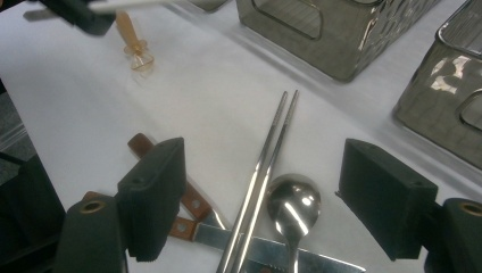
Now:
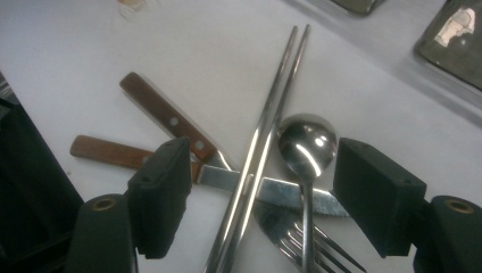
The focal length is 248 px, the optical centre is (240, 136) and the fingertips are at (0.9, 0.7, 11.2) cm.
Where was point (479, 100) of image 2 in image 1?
[454, 163]
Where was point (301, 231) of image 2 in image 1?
out of view
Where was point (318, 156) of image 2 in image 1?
[305, 215]
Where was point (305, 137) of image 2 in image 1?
[293, 196]
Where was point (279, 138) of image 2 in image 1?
[269, 197]
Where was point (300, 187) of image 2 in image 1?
[287, 247]
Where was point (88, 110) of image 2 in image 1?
[98, 168]
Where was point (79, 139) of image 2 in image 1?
[88, 194]
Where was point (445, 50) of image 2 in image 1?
[419, 115]
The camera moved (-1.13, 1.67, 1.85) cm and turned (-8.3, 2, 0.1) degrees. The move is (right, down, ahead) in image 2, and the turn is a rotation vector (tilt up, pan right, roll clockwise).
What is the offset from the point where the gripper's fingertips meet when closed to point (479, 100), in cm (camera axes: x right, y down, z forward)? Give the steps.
Match in image 1: (454, 163)
Lens distortion: small
Corrected for the turn = (454, 163) rotated by (8.3, -2, -0.1) degrees = (438, 126)
Parallax in x = 438 − 479 = -41 px
Pixels from centre = 438 − 240 = 198 px
Depth = (focal length × move right − pixels from centre × move ahead) / parallax = (248 × (-1.13) − 198 × 1.85) / (-41) = (-280.24 − 366.3) / (-41) = -646.54 / (-41) = 15.8 cm
Right of the camera = (x − centre x) × depth / focal length = (479 − 240) × 15.8 / 248 = 15.2 cm
Down from the camera = (y − centre y) × depth / focal length = (100 − 136) × 15.8 / 248 = -2.3 cm
From the fingertips = (right, down, depth) − fingertips = (15.2, -2.3, 15.8) − (0.9, 0.7, 11.2) = (14.3, -3.0, 4.6) cm
If I closed now, would that point be between the fingertips? no
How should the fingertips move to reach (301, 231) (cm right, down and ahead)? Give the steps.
Match in image 1: out of view, so can't triangulate
Estimated depth ≈ 14.2 cm
Right of the camera = (x − centre x) × depth / focal length = (301 − 240) × 14.2 / 248 = 3.5 cm
Down from the camera = (y − centre y) × depth / focal length = (231 − 136) × 14.2 / 248 = 5.4 cm
From the fingertips = (right, down, depth) − fingertips = (3.5, 5.4, 14.2) − (0.9, 0.7, 11.2) = (2.6, 4.7, 3.0) cm
If I closed now, would that point be between the fingertips? no
